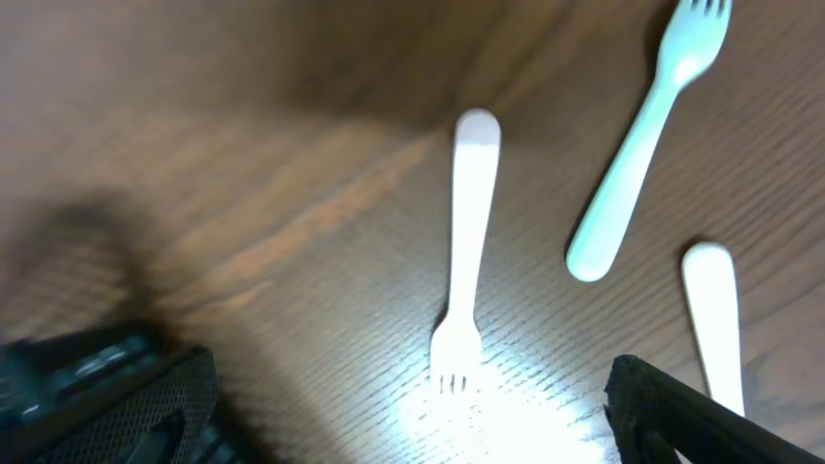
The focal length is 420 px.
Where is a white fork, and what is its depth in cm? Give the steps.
Pixel: (456, 337)
Endpoints: (452, 390), (477, 109)
Span in pixels = √((477 − 452)² + (390 − 109)²) = 282 px
Physical span ≈ 14.9 cm
Depth = focal length × physical span / span in pixels = 420 × 14.9 / 282 = 22.2 cm
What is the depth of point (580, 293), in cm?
21.7
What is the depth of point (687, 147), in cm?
20.6
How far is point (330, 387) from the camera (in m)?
0.23
